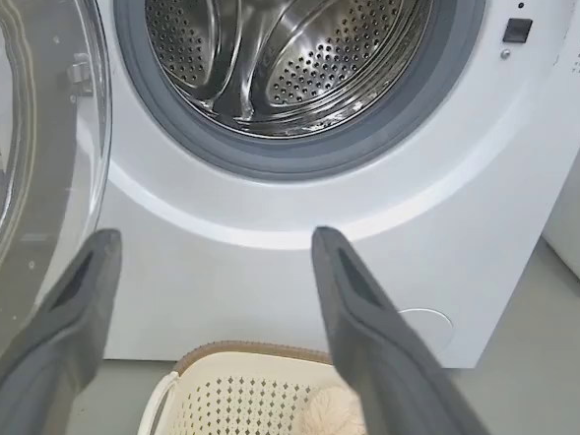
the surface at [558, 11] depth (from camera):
46.1 cm
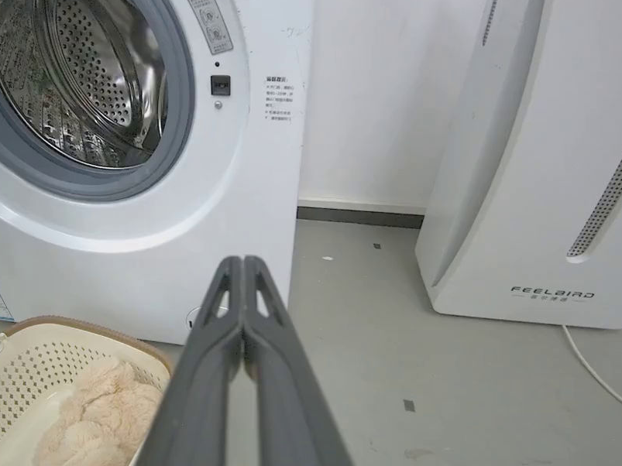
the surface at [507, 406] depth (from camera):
68.3 cm
